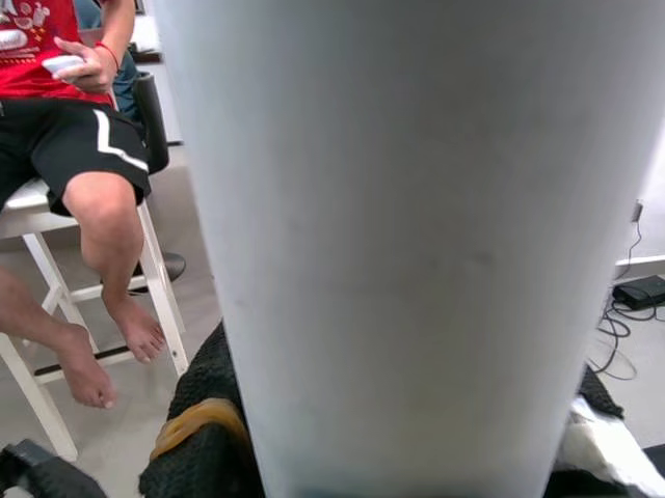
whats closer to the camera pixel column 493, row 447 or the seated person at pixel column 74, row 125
Pixel column 493, row 447
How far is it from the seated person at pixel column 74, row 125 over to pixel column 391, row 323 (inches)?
38.3 inches
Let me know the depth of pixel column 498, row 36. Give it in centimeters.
4.0 centimeters
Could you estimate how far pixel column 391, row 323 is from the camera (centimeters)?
5.0 centimeters
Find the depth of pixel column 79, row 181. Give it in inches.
30.9 inches
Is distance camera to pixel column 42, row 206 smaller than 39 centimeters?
No
